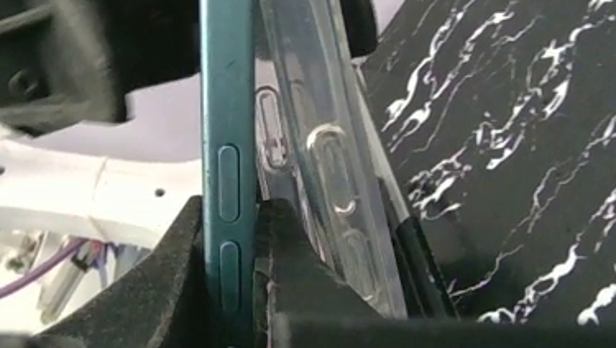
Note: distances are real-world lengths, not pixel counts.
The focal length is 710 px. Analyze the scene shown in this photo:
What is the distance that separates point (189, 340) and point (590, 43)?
43.1cm

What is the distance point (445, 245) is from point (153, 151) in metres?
0.414

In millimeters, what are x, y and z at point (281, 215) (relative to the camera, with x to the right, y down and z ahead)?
(-5, 7, 127)

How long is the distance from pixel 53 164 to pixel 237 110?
1.408ft

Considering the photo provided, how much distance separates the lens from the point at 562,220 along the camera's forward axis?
41.5 centimetres

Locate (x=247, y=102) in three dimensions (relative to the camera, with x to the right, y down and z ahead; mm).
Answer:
(-9, -11, 105)

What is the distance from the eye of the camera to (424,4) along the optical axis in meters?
0.664

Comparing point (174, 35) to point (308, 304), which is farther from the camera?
point (174, 35)

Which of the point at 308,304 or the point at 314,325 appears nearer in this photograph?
the point at 314,325

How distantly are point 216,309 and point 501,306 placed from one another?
0.355m

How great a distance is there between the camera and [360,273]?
14.8 cm

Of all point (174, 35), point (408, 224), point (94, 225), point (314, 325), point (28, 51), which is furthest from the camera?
point (408, 224)

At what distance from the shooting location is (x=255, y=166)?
0.107m

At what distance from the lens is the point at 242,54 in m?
0.104

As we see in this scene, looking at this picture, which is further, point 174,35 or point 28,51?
point 174,35

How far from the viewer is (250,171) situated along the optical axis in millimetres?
106

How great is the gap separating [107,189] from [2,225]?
0.088m

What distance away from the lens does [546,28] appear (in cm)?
49.2

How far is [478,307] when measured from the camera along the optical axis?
1.466ft

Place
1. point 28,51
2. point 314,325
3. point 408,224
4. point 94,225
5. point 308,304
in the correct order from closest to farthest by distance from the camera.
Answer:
point 314,325 → point 308,304 → point 28,51 → point 94,225 → point 408,224

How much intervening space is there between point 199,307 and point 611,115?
1.240 ft

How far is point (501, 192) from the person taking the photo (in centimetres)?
46.9

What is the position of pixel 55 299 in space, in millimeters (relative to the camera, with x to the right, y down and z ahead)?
(-503, 248, 1408)
